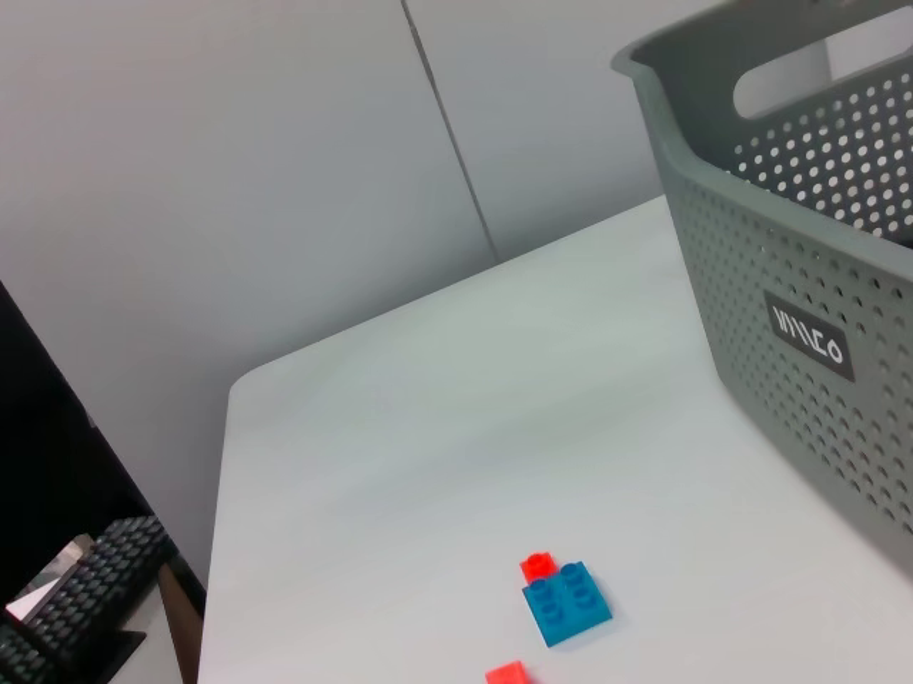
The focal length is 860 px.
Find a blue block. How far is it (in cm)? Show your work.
Pixel: (567, 603)
Opposite edges: (535, 617), (595, 587)
Size in the image = √((595 - 535)² + (617 - 587)²) = 67 px
Physical size ≈ 3.0 cm
Depth = focal length · physical size / size in the image = 860 · 3.0 / 67 = 38.5 cm
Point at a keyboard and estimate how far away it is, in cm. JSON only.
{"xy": [73, 606], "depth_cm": 90.4}
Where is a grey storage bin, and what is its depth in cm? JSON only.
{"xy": [743, 242], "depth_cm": 35.9}
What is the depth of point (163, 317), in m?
0.779
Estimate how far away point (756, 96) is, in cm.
84.0
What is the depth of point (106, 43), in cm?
68.2
